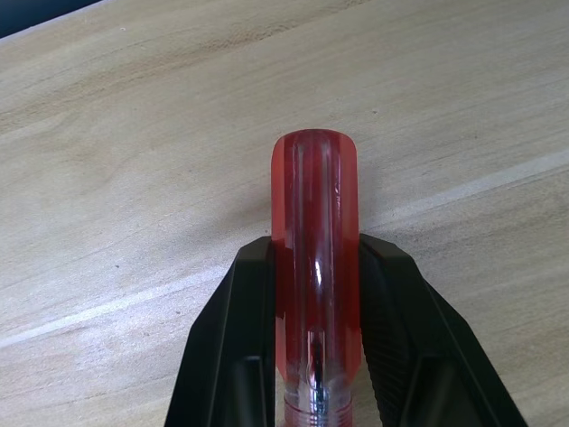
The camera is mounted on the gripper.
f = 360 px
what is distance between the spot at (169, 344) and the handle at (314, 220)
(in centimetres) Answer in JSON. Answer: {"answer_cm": 6.6}
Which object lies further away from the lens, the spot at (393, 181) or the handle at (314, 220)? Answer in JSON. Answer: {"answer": "spot at (393, 181)"}
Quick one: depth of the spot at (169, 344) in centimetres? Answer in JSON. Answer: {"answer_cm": 11.4}
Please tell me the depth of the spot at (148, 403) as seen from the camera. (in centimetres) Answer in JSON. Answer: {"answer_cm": 11.3}
